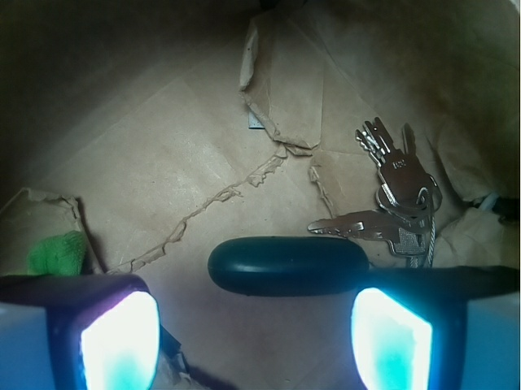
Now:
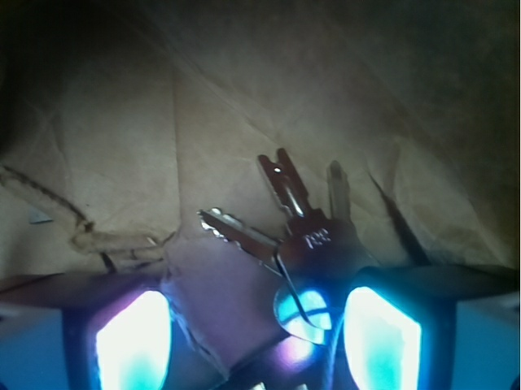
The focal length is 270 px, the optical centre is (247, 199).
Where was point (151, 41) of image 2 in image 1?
[317, 46]
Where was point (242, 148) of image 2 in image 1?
[356, 109]
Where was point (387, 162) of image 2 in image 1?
[436, 128]
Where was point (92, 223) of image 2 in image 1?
[279, 133]
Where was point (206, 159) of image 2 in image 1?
[336, 112]
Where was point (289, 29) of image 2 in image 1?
[393, 50]
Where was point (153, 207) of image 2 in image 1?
[308, 131]
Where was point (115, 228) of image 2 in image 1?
[289, 137]
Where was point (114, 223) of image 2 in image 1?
[289, 135]
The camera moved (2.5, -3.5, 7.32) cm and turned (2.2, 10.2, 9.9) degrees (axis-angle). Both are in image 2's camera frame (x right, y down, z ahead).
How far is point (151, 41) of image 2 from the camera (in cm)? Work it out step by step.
Match in image 1: (317, 46)
Lens distortion: too large to triangulate
Depth ≈ 7.5 cm
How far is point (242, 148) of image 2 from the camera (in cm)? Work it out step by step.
Match in image 1: (356, 109)
Lens distortion: small
Corrected for the turn = (356, 109) rotated by (-2.2, -10.2, -9.9) degrees = (288, 112)
Parallax in x = 288 − 242 = 46 px
Pixels from centre = 288 − 247 = 41 px
Depth = (focal length × move right − pixels from centre × move ahead) / parallax = (270 × 2.5 − 41 × 7.32) / 46 = (675 − 300.12) / 46 = 374.88 / 46 = 8.1 cm
